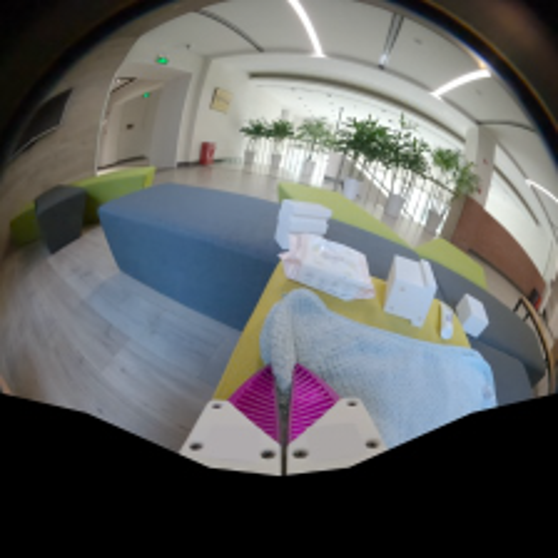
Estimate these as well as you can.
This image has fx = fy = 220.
the depth at the spot at pixel (335, 222)? [centimetres] Number only.
80
i need the depth for the spot at pixel (212, 110)
[centimetres] Number only.
389
I wonder if the spot at pixel (135, 170) is further away from the camera than the spot at pixel (457, 265). True or false?
True.
Is the spot at pixel (422, 402) farther from the camera than the spot at pixel (429, 148), or is it the other way around?
spot at pixel (429, 148)
I want to know how far the spot at pixel (215, 140) is from the spot at pixel (429, 148). [centimetres] Number only.
495
